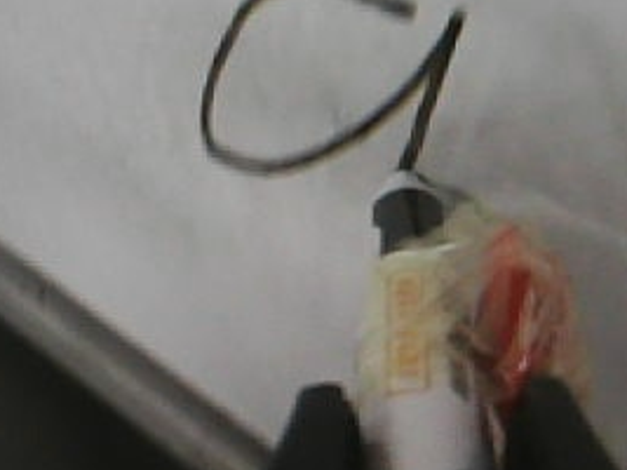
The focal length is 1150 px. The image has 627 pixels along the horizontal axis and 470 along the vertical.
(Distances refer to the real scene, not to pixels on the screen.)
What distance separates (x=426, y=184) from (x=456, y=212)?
0.02 m

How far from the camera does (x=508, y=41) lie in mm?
215

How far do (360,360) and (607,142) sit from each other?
0.10 meters

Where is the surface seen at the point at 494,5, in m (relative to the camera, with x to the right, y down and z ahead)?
(0.034, -0.044, 0.215)

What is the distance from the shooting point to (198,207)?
260 mm

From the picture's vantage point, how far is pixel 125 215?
0.888 feet

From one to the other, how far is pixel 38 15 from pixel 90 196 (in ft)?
0.14

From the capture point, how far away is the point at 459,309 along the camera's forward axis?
0.14m

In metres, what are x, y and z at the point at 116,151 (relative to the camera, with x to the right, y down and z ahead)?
(-0.045, -0.019, 0.268)

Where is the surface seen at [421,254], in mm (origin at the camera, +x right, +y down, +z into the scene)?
(14, 3, 154)

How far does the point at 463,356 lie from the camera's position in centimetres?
12.8

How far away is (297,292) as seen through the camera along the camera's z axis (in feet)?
0.82

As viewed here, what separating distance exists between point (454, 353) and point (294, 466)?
36 mm

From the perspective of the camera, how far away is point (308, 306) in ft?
0.82

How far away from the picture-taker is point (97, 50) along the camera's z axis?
265mm

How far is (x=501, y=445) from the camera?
0.331 ft
